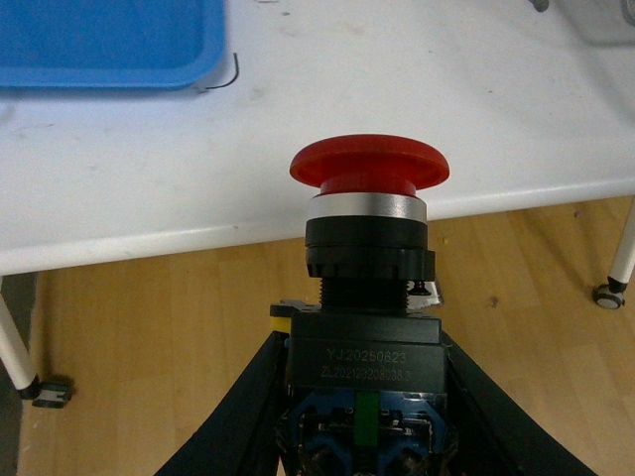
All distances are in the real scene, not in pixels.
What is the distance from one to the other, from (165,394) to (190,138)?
0.754 metres

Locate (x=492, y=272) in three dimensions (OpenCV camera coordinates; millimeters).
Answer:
(474, 77, 1067)

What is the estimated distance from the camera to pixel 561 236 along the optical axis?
112.8cm

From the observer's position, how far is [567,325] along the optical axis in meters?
1.039

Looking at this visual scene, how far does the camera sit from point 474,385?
0.074 m

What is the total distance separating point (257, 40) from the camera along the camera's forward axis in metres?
0.315

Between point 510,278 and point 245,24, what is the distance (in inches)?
38.72

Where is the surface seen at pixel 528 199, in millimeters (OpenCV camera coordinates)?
(159, -33, 296)

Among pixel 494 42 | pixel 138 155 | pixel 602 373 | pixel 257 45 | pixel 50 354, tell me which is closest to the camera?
pixel 138 155

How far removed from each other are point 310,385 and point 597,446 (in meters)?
1.201

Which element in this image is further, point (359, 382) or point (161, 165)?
point (161, 165)

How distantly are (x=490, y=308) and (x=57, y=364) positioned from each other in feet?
3.406

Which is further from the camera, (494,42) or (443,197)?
(494,42)

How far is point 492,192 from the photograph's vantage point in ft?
0.955

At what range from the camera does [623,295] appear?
3.570 ft

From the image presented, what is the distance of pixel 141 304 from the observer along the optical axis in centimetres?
90.5

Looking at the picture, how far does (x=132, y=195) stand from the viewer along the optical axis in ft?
0.836

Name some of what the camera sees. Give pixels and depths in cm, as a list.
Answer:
- caster [607,294]: 108.4 cm
- button [367,165]: 7.8 cm
